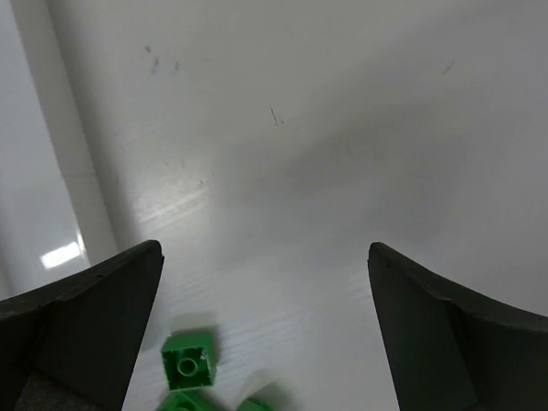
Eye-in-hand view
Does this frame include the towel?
No
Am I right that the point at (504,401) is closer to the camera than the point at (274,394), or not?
Yes
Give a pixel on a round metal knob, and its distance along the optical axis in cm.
No round metal knob visible
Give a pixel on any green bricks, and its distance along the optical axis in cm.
(191,357), 24 cm
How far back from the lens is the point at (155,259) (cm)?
15
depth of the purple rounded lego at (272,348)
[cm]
No purple rounded lego in view
